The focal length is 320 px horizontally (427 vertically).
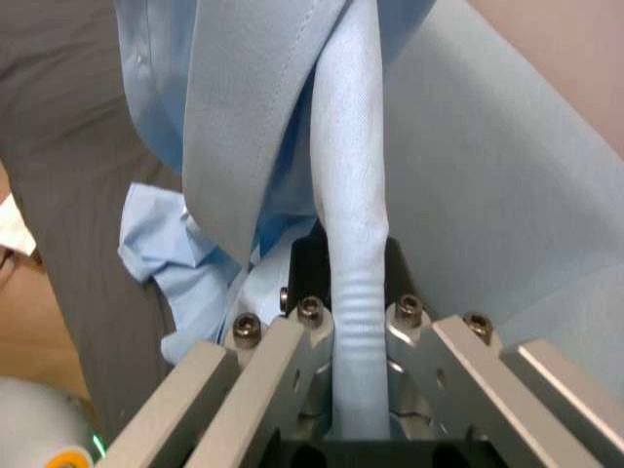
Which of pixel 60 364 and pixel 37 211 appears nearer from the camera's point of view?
pixel 37 211

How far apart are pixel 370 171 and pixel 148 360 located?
18.29 inches

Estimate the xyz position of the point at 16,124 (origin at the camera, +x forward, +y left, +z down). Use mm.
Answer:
(588, 545, -156)

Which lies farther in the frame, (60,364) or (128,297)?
(60,364)

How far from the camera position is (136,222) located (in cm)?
49.6

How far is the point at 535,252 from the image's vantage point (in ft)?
1.83

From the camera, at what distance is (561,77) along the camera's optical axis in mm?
562

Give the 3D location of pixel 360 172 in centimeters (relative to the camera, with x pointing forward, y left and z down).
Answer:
(10.0, -1.6, -1.5)

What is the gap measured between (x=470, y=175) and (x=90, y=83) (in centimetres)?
75.0

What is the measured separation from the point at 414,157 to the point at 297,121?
620 mm

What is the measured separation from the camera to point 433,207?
0.69 meters

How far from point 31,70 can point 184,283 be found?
1.530 ft

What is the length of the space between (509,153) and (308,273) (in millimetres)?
572

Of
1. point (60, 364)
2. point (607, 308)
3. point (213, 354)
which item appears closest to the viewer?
point (213, 354)

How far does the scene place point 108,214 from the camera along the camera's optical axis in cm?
53.2

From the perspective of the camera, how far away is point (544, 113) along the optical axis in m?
0.53

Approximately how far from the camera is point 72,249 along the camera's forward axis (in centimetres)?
52.6

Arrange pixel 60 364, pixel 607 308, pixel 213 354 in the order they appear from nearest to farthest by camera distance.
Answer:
1. pixel 213 354
2. pixel 607 308
3. pixel 60 364

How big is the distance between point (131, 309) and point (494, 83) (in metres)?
0.67

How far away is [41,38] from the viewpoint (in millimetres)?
628

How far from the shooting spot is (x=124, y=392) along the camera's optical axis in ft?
1.50

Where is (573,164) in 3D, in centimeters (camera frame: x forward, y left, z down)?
(51.0, -42.9, -8.7)

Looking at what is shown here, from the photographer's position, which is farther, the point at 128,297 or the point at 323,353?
the point at 128,297
